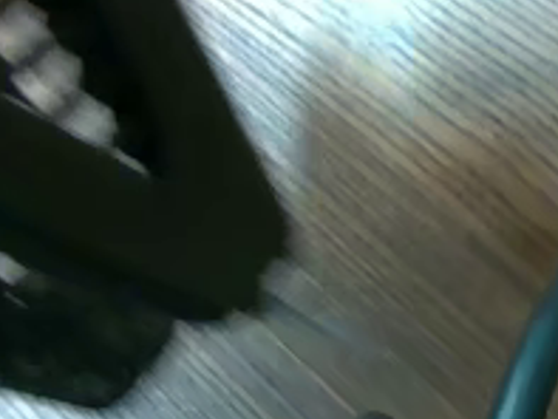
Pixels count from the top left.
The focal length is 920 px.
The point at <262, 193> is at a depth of 9.7 cm.
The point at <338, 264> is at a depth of 20.5 cm.
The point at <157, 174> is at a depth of 9.1 cm.
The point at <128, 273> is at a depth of 8.7 cm.
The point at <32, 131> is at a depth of 8.4 cm.
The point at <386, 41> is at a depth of 21.9 cm.
